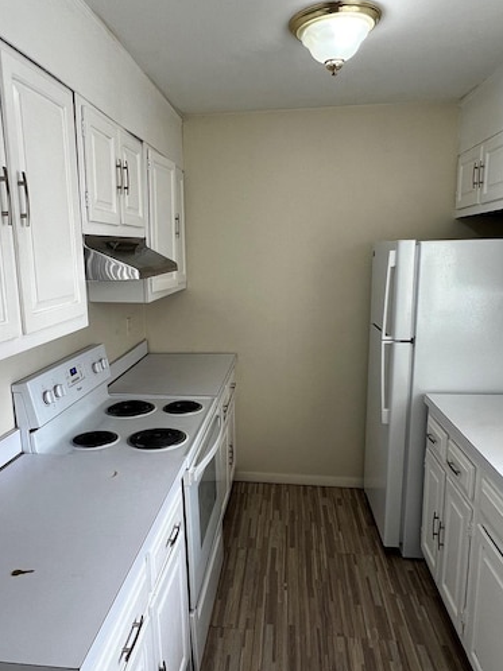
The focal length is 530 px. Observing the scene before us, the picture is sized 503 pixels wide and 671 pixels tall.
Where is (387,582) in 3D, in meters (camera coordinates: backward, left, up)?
(-2.69, -0.68, -1.25)

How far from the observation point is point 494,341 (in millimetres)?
2730

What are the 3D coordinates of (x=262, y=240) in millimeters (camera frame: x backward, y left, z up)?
(-3539, -59, 615)

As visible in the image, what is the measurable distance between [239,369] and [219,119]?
1.64 m

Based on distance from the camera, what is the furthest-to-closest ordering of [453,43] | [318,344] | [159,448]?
[318,344], [453,43], [159,448]

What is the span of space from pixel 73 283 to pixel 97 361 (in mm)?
907

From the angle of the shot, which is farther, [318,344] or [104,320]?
[318,344]

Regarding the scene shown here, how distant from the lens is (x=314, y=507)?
11.3 feet

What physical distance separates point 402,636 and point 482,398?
3.80ft

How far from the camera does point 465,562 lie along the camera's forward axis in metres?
2.13

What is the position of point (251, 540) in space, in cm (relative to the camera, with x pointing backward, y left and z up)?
(-304, 1, -119)

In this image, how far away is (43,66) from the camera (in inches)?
59.5

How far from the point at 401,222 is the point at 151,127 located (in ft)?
5.44

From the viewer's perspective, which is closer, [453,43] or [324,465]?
[453,43]

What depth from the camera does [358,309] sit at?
353 cm

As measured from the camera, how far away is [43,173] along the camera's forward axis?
4.92 ft

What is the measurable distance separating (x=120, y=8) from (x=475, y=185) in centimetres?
202

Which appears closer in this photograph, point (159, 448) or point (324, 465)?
point (159, 448)

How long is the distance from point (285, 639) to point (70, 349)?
1.59m

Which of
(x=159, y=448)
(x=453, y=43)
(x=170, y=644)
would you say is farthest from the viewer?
(x=453, y=43)

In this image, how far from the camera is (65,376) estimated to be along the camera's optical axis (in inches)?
85.1

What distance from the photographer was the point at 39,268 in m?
1.48

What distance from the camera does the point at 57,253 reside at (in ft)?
5.22
